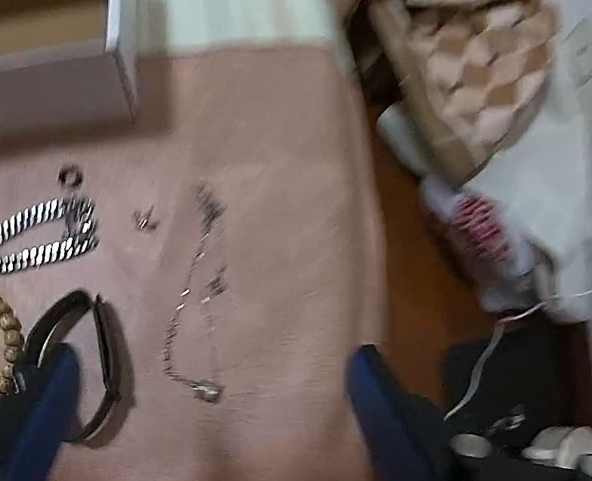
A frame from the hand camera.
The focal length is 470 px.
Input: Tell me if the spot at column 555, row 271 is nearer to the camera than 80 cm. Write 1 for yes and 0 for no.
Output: 1
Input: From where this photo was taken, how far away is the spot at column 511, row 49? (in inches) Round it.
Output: 24
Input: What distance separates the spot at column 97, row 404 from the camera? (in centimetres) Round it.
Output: 21
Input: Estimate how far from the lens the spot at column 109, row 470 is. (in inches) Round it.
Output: 8
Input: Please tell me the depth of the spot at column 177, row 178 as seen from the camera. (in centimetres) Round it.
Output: 25
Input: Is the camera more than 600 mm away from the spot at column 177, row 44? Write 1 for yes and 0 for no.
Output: 0
